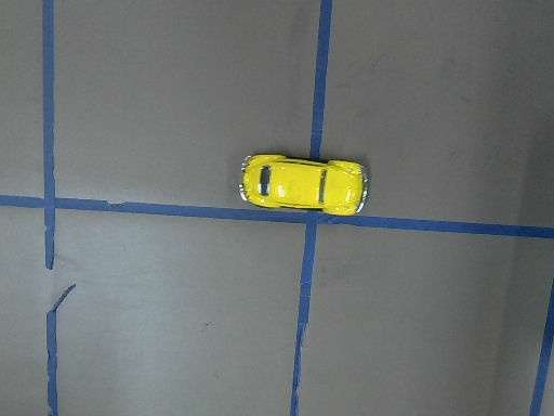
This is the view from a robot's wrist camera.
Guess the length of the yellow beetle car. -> around 0.112 m
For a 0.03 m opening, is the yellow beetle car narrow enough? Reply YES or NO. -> NO
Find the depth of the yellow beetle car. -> 0.446 m or so.
